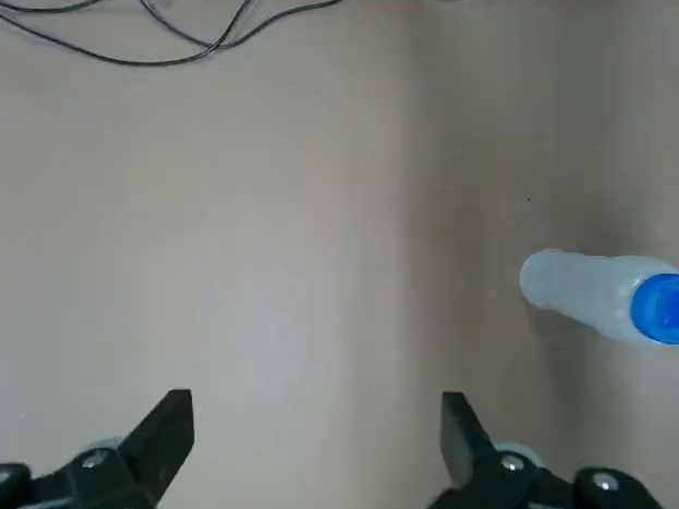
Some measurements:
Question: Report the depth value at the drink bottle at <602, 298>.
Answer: 0.42 meters

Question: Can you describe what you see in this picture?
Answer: A whitish bottle with a blue cap is at the right on a plain, pale surface, with dark cables at the top left and two black gripper fingers at the bottom.

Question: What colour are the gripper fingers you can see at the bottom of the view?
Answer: Black

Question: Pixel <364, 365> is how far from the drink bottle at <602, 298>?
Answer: 0.32 meters

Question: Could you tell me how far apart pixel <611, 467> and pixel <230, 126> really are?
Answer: 0.75 meters

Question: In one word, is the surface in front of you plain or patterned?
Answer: Plain

